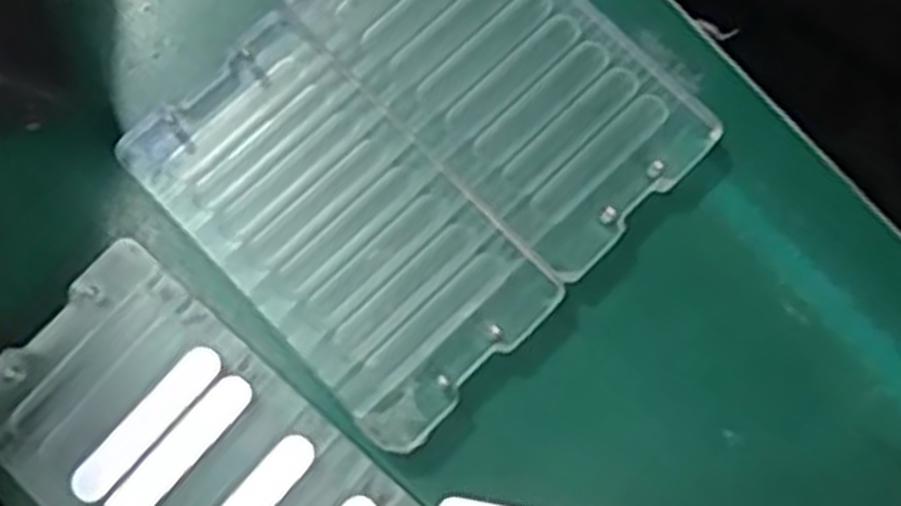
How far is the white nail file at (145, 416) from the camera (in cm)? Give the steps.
Edge pixels: (214, 351), (75, 497)
Real size ≈ 5.5 cm
Apparent size = √((214 − 75)² + (497 − 351)²) = 202 px
Focal length ≈ 1020 px
Distance from the camera = focal length × real size / apparent size = 1020 × 5.5 / 202 = 27.8 cm
